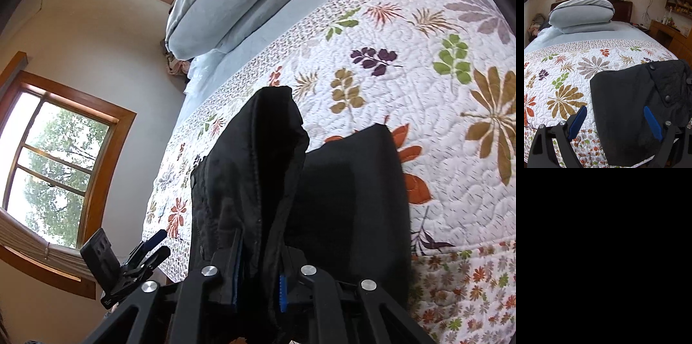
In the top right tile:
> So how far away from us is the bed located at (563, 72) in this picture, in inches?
13.3 inches
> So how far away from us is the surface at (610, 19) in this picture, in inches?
28.1 inches
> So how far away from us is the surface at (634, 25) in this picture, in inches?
57.5 inches
